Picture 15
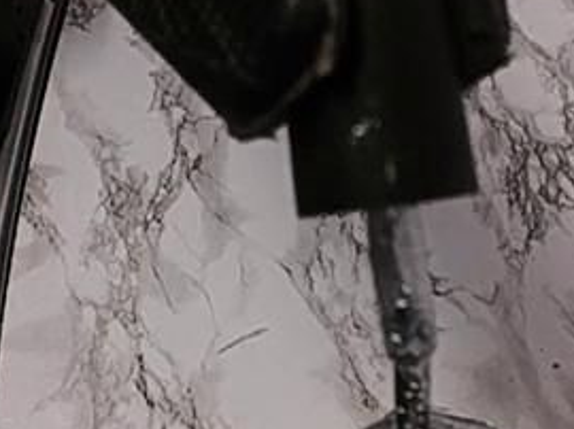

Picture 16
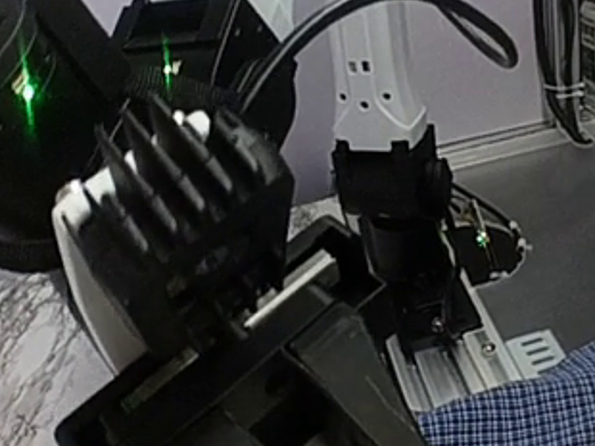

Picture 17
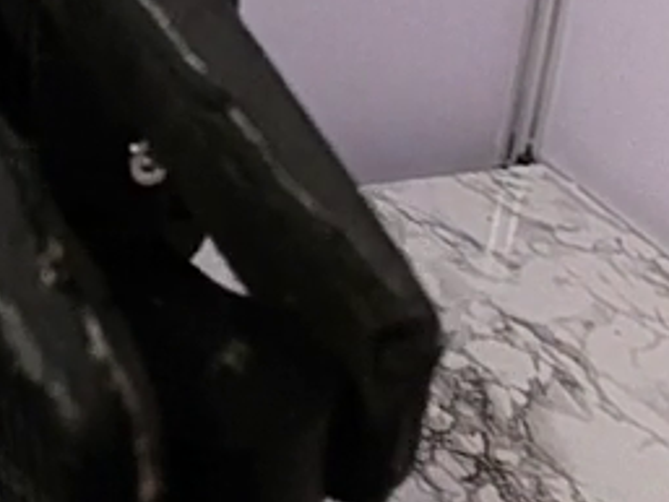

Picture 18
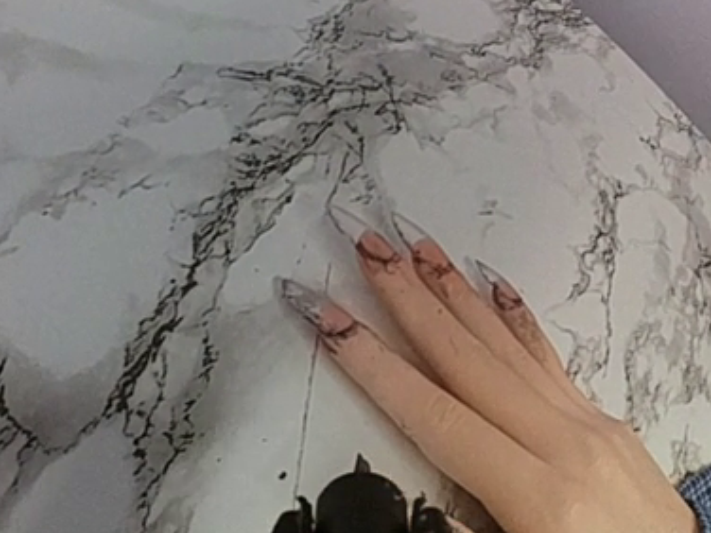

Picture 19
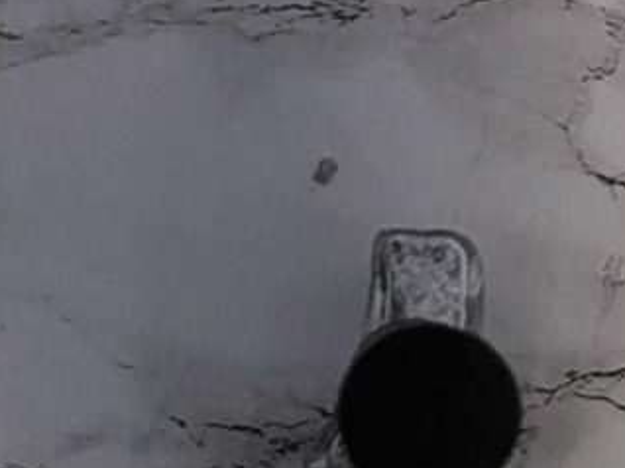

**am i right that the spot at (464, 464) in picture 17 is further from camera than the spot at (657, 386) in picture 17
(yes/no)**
No

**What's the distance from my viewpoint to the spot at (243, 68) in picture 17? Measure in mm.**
64 mm

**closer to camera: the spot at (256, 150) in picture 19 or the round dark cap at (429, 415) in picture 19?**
The round dark cap at (429, 415) in picture 19

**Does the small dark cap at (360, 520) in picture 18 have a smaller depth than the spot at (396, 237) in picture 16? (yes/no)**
Yes

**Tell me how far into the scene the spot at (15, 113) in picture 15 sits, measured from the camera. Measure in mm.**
475 mm

